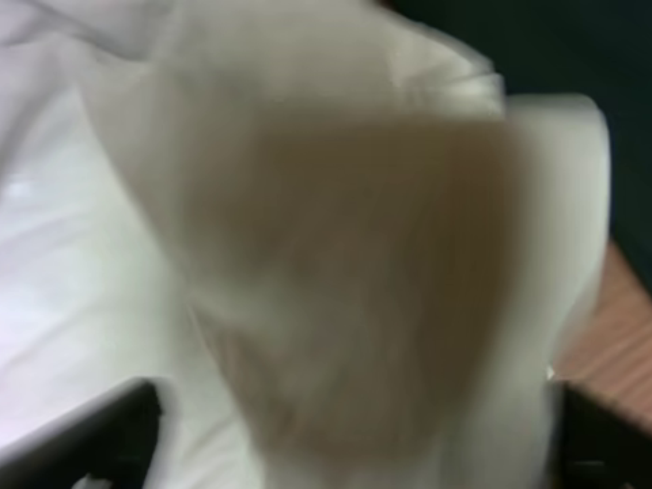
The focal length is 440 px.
The spot at pixel x=389, y=397 has a depth from the camera of 8 inches.
In camera coordinates, the spot at pixel x=127, y=222 has a depth of 7 inches.
The distance between the lens and the spot at pixel x=12, y=284 is 7 inches.
Weighing the spot at pixel x=321, y=366 against the spot at pixel x=150, y=454 for camera distance, the nearer is the spot at pixel x=150, y=454.
The spot at pixel x=188, y=31 appears at a camera distance of 6 inches.
